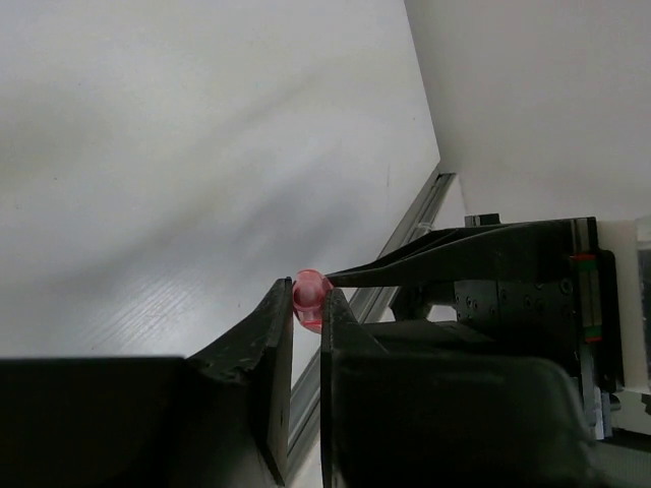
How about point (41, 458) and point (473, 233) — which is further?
point (473, 233)

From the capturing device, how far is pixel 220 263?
0.316 m

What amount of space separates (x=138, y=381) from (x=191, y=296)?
272 mm

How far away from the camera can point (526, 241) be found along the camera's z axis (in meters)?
0.141

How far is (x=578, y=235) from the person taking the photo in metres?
0.141

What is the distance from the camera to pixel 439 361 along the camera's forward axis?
34 millimetres

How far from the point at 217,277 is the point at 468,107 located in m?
0.615

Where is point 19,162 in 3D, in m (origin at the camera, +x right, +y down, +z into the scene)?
(-0.160, -0.045, 0.207)

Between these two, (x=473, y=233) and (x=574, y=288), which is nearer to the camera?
(x=574, y=288)

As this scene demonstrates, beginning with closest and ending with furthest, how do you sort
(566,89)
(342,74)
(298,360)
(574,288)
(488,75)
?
(574,288), (298,360), (342,74), (566,89), (488,75)

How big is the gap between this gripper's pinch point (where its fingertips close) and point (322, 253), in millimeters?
282

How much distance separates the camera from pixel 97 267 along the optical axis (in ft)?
0.780

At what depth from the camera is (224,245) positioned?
0.319 metres

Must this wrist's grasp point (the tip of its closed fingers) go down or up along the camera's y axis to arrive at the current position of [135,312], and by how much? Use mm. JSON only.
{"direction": "down", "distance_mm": 25}

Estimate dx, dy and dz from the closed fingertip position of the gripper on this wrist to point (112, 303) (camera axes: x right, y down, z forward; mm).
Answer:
(-125, 18, 96)

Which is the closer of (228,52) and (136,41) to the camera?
(136,41)

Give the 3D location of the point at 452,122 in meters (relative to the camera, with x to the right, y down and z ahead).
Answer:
(0.243, -0.240, 0.763)

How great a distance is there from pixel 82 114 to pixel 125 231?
0.073 metres

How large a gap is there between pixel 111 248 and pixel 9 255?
0.052 metres

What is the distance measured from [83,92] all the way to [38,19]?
3.9cm

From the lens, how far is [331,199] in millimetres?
448

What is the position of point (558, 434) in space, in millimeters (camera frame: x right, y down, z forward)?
(18, 14, 30)

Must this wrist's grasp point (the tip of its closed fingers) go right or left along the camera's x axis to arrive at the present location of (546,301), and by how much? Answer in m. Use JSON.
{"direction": "right", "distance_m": 0.090}

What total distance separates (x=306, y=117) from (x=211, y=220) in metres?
0.170

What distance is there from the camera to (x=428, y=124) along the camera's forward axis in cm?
71.4

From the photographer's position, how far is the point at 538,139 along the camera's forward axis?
2.321ft

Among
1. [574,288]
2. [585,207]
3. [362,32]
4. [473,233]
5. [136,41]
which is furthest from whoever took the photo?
[585,207]
